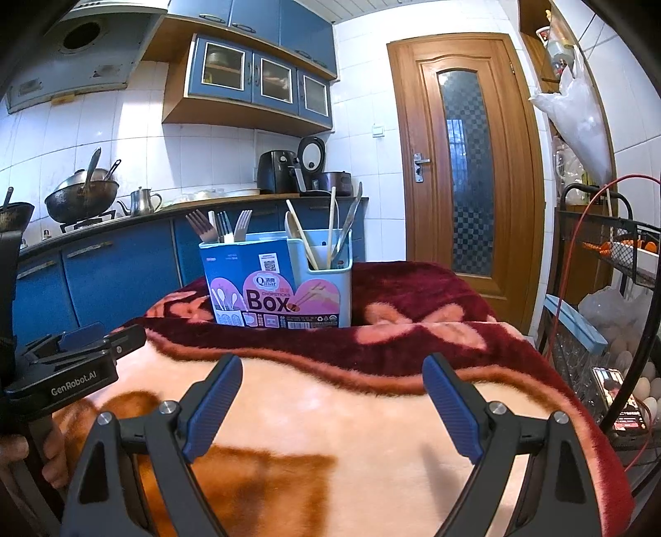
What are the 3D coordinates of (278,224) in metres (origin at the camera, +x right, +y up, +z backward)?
(-0.223, 0.265, -1.040)

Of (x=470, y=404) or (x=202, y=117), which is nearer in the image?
(x=470, y=404)

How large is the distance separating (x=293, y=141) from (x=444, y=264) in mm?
1370

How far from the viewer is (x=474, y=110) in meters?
1.017

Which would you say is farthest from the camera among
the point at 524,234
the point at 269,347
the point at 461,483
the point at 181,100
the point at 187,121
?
the point at 524,234

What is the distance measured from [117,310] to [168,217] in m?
0.324

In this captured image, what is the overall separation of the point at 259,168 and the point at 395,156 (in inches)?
32.78

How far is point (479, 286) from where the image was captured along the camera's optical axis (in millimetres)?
1332

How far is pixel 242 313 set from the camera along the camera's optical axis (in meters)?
0.304

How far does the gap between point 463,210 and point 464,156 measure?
1.042 ft

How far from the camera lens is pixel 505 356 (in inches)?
7.71

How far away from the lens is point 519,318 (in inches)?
47.97

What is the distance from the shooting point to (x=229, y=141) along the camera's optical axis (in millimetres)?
1252

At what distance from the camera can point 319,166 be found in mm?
1638

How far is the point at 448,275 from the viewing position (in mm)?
442

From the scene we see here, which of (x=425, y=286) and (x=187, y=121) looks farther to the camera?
(x=187, y=121)

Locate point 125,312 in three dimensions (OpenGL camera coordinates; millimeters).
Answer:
(-603, -75, -561)

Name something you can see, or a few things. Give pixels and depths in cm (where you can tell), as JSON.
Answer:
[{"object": "wire rack", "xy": [612, 289]}, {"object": "holder", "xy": [281, 285], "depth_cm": 27.8}]
